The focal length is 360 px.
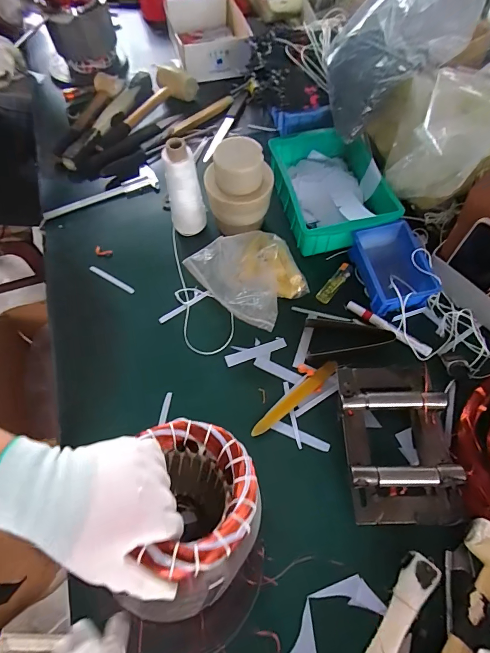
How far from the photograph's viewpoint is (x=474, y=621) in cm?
39.1

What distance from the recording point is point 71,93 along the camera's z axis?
2.768ft

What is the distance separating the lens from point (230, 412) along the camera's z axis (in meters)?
0.531

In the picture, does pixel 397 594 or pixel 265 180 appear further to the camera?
pixel 265 180

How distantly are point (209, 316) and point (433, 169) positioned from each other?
0.422 meters

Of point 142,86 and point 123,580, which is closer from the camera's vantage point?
point 123,580

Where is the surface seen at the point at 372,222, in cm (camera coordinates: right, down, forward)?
(20.6, -16.9, 58.6)

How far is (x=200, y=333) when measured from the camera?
58.9cm

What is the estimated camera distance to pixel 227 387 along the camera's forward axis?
55.1 cm

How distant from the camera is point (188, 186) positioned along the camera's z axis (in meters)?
0.583

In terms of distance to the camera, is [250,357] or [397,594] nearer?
[397,594]

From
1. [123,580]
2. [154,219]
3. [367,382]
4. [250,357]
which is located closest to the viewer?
[123,580]

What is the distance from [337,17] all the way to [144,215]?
58.4 centimetres

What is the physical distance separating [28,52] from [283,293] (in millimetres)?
839

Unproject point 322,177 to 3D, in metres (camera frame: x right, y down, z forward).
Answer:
(0.145, -0.278, 0.678)

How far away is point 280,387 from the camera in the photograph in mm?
545

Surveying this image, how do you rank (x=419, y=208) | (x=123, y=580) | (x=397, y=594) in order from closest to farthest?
(x=123, y=580) → (x=397, y=594) → (x=419, y=208)

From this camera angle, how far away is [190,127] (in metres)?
0.800

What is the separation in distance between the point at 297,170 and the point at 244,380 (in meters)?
0.422

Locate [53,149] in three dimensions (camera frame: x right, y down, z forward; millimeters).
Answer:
(-409, -378, 771)

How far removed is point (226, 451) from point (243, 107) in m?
0.790

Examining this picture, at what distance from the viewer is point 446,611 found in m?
0.408

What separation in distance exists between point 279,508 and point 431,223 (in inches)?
20.55
